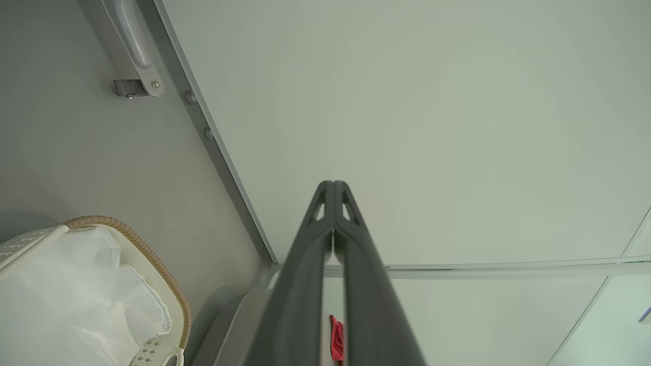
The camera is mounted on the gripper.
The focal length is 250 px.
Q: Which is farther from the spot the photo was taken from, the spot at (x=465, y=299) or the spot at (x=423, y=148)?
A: The spot at (x=465, y=299), I'd say.
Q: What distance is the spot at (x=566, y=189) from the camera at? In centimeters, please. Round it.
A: The depth is 59 centimeters.
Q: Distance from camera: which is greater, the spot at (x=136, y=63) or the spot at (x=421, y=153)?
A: The spot at (x=421, y=153) is farther.
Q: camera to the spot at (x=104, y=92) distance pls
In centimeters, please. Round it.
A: 46 centimeters or so.
